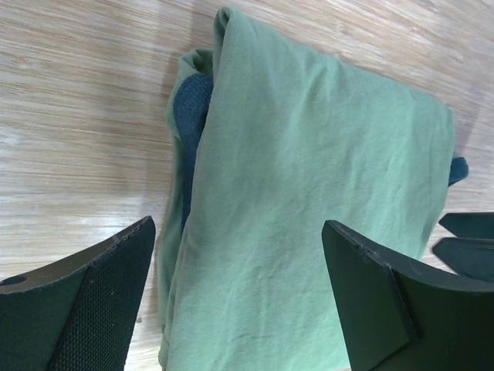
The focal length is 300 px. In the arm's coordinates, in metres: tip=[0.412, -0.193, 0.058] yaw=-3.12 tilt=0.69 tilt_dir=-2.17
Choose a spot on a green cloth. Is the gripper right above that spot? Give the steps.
Green cloth: at (312, 139)
Going straight down, the gripper lands at: (229, 213)
Error right in the image ~ 0.057 m
Error up in the image ~ 0.034 m
Image right, in the arm's axes = (cos(yaw), sin(yaw)) = (cos(-3.12), sin(-3.12)) = (-1.000, -0.022)
Image up, in the arm's axes = (-sin(yaw), cos(yaw)) = (0.022, -1.000)
Move = error right * image right + error up * image up = 0.057 * (-1.000, -0.022) + 0.034 * (0.022, -1.000) = (-0.056, -0.035) m
New position = tip + move = (0.412, -0.193) + (-0.056, -0.035) = (0.356, -0.228) m
Length of the move = sqrt((-0.056)**2 + (-0.035)**2) = 0.066 m
Lined up (within 0.02 m)? 0.066 >= 0.02, so no
